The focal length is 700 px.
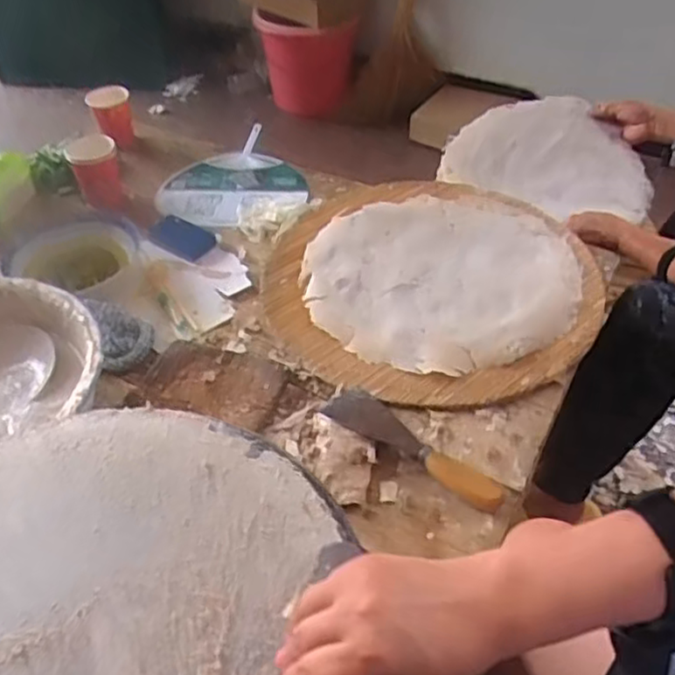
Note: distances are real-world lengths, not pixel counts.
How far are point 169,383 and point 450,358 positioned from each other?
1.079ft

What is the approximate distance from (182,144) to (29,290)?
1.847ft

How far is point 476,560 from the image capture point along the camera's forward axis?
15.48 inches

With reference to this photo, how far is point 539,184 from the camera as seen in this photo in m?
1.314

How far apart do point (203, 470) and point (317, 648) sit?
0.681ft

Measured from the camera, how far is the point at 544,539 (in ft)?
1.246

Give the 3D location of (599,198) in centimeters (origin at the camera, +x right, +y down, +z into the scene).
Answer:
(49.6, -26.4, 129.7)

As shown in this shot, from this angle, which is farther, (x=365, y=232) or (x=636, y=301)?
(x=365, y=232)

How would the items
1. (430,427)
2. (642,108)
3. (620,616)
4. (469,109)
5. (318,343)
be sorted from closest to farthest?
(620,616) < (430,427) < (318,343) < (642,108) < (469,109)

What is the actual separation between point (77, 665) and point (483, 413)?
1.598 feet

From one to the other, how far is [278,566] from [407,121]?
2.200 meters

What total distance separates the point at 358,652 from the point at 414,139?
234.3 cm

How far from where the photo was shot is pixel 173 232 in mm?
1018

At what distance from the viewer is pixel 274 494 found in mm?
517

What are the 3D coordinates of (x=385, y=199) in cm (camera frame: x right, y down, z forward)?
(7.5, -21.7, 108.5)

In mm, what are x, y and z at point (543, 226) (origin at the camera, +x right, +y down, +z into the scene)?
(309, -168, 1033)

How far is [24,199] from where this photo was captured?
3.605ft

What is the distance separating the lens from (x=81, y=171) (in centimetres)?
107.2

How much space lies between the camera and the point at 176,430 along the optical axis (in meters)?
0.563

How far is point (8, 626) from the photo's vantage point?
0.442 metres

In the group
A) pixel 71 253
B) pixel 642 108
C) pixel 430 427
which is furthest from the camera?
pixel 642 108

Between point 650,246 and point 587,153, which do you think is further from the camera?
point 587,153

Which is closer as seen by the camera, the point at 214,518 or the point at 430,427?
the point at 214,518
